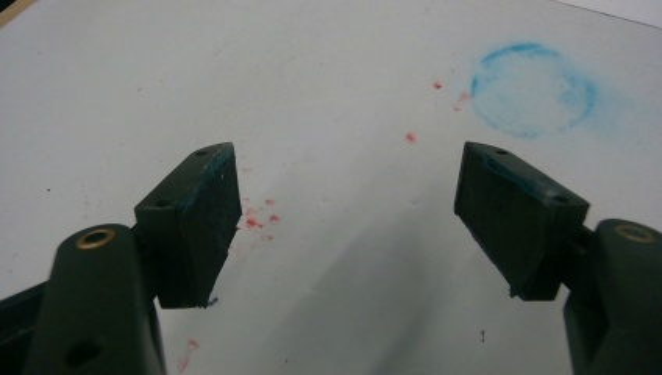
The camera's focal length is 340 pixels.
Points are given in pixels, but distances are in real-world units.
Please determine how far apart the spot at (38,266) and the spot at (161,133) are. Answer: about 3.5 inches
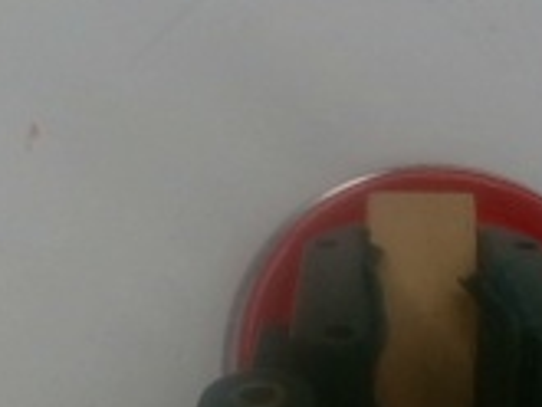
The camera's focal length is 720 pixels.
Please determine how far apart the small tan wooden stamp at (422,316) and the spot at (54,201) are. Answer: about 3.6 inches
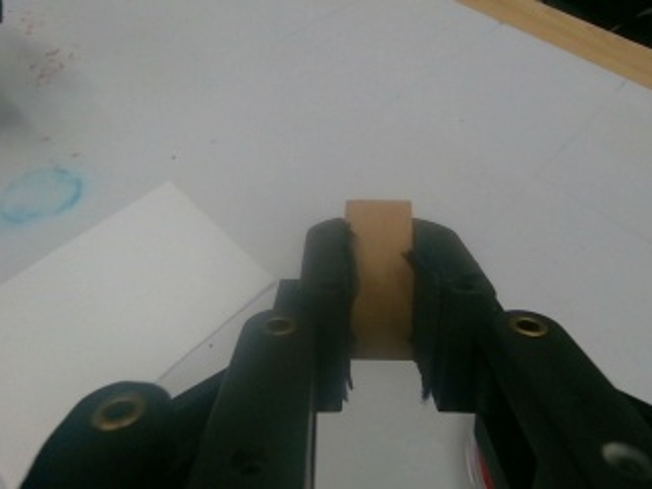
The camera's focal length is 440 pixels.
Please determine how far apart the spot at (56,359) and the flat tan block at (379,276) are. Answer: about 7.9 inches
